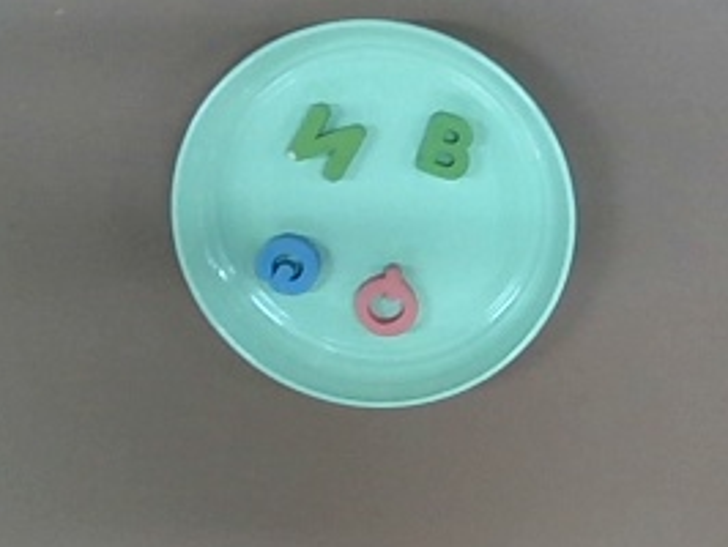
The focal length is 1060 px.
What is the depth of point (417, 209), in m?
0.540
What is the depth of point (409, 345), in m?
0.556
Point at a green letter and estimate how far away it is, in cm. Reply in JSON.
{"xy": [316, 138], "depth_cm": 52.8}
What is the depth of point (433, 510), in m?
0.591
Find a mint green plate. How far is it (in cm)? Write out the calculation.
Pixel: (469, 206)
Edge pixels: (173, 213), (573, 213)
Apparent size = 573 - 173 = 400 px
Real size: about 19.6 cm
Distance = focal length * real size / apparent size = 1060 * 19.6 / 400 = 51.9 cm
